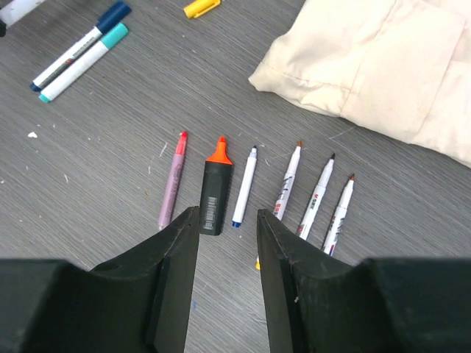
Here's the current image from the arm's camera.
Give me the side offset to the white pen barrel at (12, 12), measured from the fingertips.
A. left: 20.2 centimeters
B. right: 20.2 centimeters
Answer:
A.
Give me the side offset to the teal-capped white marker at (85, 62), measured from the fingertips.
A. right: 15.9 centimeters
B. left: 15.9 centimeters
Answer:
B.
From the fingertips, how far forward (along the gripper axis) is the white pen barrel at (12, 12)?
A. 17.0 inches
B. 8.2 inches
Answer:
B.
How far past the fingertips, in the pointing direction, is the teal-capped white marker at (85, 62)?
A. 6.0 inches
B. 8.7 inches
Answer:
B.
